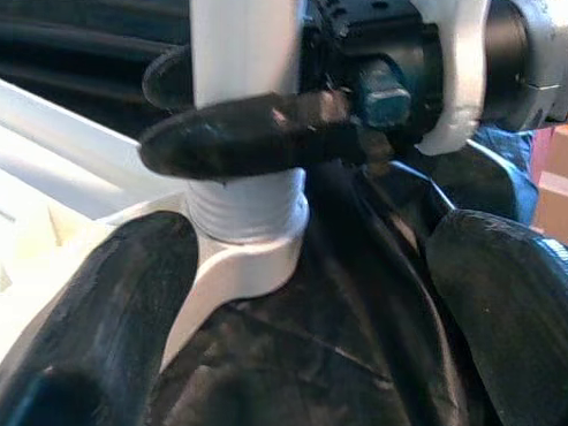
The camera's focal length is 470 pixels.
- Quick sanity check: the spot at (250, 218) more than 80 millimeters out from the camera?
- Yes.
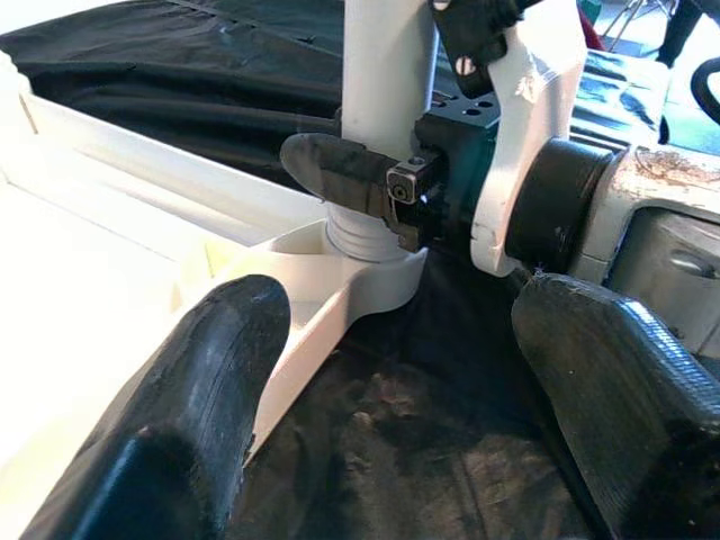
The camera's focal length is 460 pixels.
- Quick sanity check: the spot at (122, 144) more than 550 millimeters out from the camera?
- No.
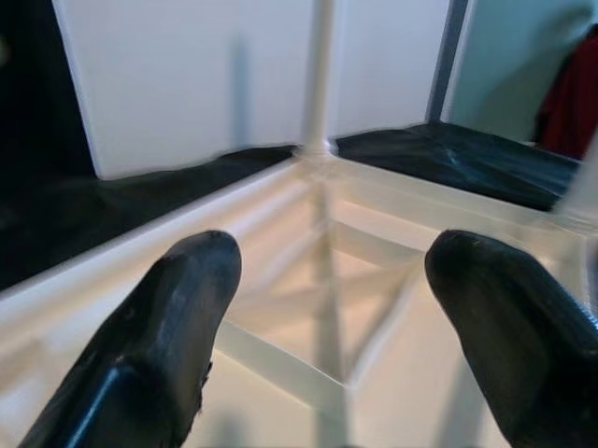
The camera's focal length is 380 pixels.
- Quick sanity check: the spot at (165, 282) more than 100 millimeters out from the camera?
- No.
